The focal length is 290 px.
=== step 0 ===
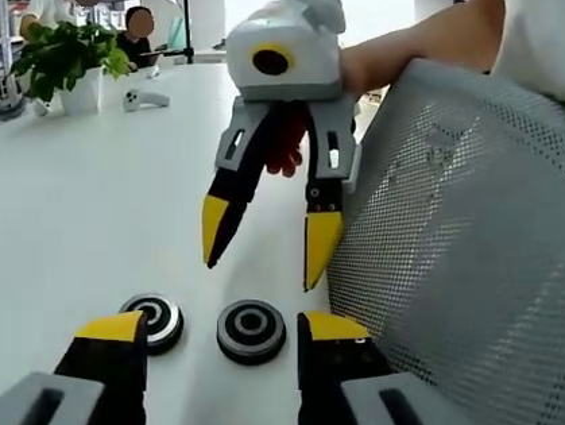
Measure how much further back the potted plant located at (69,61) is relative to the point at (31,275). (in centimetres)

about 32 centimetres

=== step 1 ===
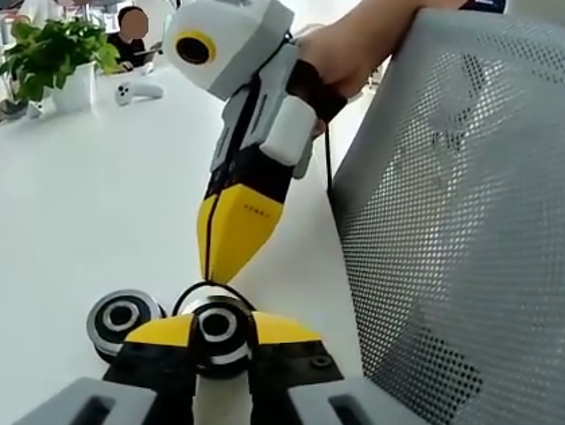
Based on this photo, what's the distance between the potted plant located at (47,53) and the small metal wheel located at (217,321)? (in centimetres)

about 77 centimetres

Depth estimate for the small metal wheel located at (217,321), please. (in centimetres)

about 13 centimetres

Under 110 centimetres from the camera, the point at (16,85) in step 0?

no

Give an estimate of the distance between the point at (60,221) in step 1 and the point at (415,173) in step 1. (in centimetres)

about 30 centimetres

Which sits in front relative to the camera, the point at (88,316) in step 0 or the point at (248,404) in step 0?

the point at (248,404) in step 0

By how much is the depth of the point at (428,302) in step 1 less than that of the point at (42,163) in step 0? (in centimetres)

21 centimetres

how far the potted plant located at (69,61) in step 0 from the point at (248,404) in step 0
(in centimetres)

about 81 centimetres

